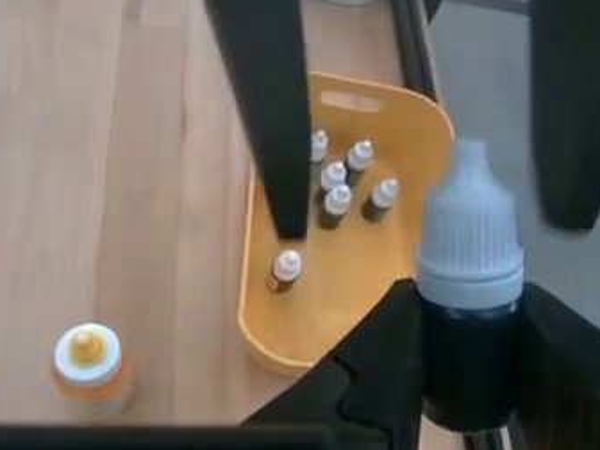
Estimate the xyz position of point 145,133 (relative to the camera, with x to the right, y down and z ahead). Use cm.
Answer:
(-11.1, -6.8, 45.2)

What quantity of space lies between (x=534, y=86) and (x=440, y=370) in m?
0.054

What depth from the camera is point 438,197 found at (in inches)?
3.65

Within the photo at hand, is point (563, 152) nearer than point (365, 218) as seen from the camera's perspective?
Yes

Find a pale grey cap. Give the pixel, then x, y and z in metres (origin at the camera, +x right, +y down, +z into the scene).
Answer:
[470, 302], at (0.027, 0.012, 0.090)

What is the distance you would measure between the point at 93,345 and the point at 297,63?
241mm

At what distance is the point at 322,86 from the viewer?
41.5 cm

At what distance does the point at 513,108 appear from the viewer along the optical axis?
5.569 feet

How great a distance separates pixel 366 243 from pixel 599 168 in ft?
1.186

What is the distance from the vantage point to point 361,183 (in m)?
0.464

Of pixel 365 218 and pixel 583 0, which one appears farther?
pixel 365 218

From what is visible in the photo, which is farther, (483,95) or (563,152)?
(483,95)

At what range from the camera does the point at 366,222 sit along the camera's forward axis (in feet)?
1.484

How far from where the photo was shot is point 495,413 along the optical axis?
0.095 meters

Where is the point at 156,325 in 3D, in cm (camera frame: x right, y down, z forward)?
(-8.9, 6.4, 39.4)

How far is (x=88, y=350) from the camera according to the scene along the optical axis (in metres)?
0.284

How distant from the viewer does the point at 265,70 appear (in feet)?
0.251
